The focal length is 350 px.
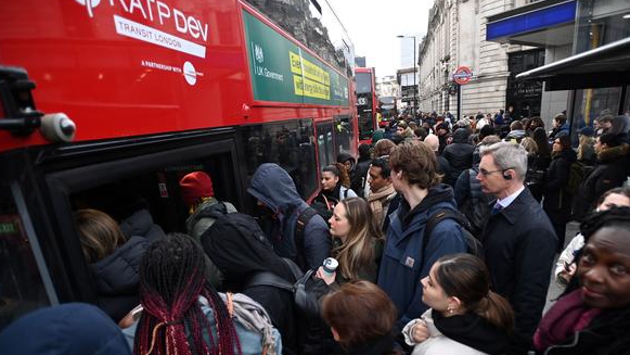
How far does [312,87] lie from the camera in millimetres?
5520

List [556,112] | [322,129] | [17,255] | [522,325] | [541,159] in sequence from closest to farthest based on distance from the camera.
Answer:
[17,255]
[522,325]
[541,159]
[322,129]
[556,112]

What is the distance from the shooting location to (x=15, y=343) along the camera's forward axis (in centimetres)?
79

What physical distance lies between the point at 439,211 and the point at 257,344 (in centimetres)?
140

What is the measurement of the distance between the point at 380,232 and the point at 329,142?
4.39 meters

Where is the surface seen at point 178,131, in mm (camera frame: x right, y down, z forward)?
(-770, -257, 1980)

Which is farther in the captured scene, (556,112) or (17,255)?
(556,112)

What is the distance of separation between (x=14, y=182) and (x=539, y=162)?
611 cm

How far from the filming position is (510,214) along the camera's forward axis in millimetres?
2284

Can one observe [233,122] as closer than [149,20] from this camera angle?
No

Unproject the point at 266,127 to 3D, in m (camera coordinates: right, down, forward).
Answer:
(-0.47, -0.48, 3.35)

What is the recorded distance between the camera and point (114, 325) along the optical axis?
95cm

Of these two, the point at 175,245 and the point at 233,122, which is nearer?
the point at 175,245

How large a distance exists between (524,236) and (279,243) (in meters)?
1.76

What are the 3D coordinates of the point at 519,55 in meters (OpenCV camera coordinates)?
(14.62, -8.66, 24.50)

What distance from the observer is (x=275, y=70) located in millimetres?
3697

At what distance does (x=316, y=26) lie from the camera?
596 centimetres

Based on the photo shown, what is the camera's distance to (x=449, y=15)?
37.5 metres

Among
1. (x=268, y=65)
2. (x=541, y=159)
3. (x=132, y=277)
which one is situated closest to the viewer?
(x=132, y=277)

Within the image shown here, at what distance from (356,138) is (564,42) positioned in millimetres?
12573

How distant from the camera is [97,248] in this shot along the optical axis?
1.67 meters

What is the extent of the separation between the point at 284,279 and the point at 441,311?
0.85m

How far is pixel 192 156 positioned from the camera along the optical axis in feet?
6.78
